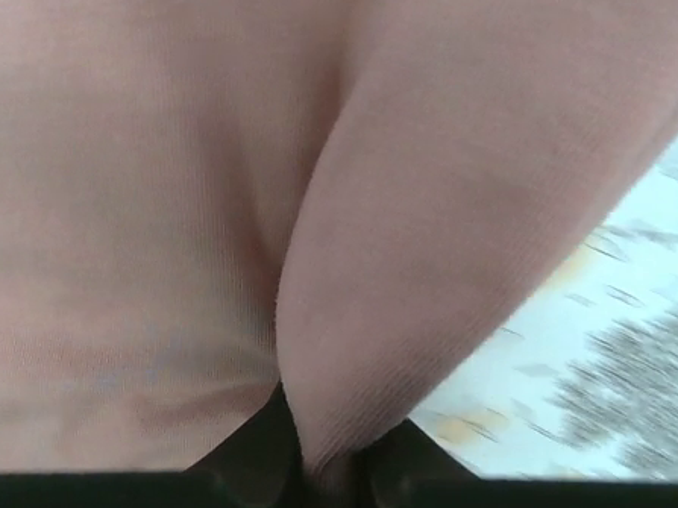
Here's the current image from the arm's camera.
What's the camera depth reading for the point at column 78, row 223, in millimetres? 147 millimeters
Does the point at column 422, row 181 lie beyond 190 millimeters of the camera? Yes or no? No
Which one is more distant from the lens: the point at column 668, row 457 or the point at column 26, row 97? The point at column 668, row 457
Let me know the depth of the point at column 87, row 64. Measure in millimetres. 130 millimeters
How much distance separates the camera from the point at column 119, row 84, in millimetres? 132 millimeters
